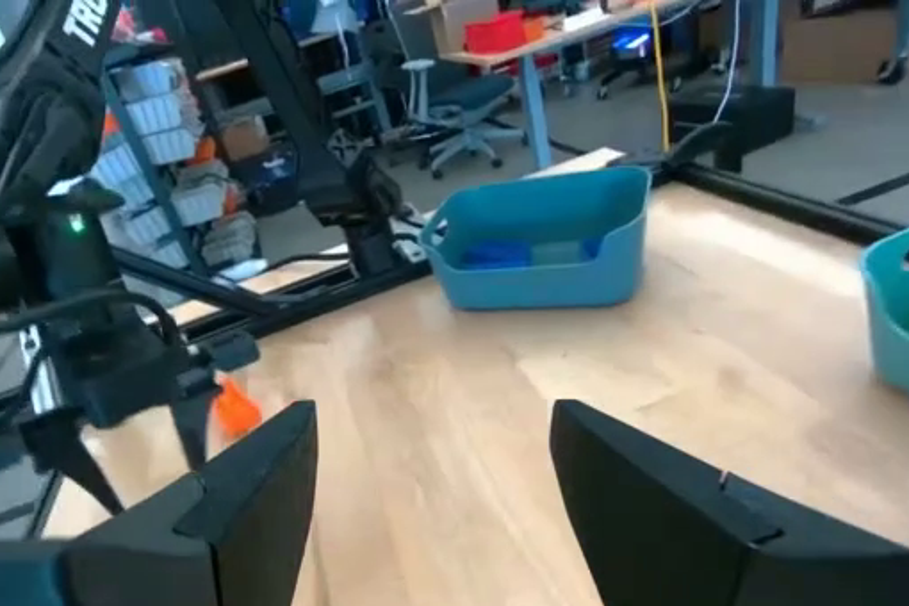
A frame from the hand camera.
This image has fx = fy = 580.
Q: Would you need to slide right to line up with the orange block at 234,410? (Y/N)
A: N
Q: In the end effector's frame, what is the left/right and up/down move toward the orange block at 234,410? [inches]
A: 5.5 inches to the left, then 7.7 inches down
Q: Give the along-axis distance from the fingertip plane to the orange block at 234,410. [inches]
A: 13.9 inches
